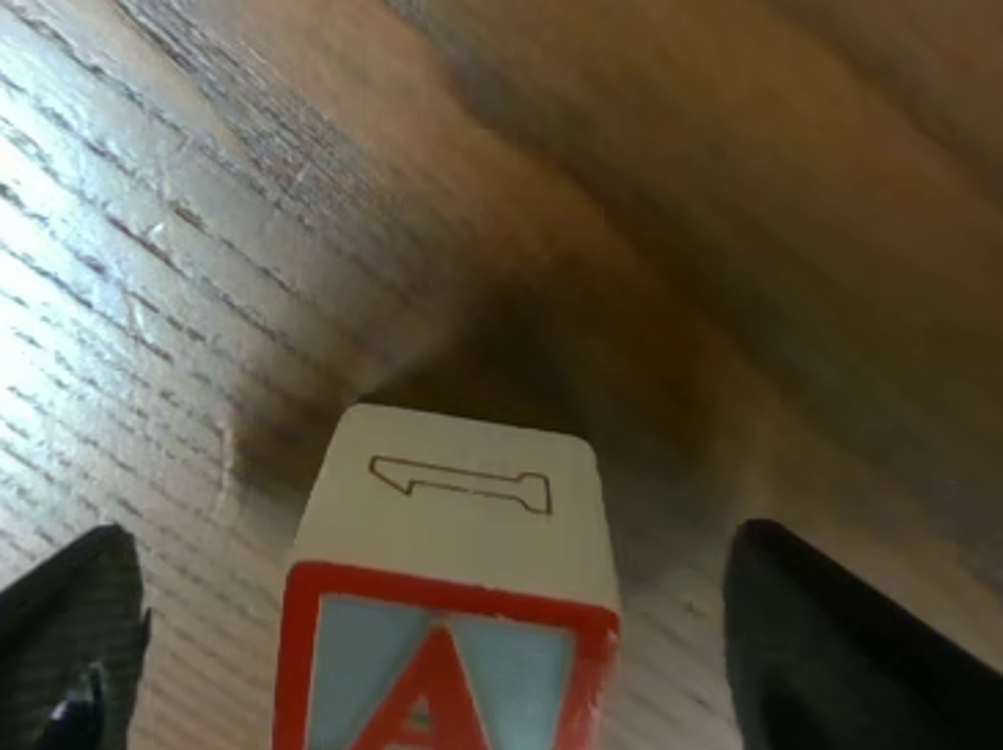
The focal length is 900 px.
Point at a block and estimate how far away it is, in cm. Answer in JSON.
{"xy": [449, 597], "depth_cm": 7.7}
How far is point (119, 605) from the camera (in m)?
0.092
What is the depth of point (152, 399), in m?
0.106
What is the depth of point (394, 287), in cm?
9.9
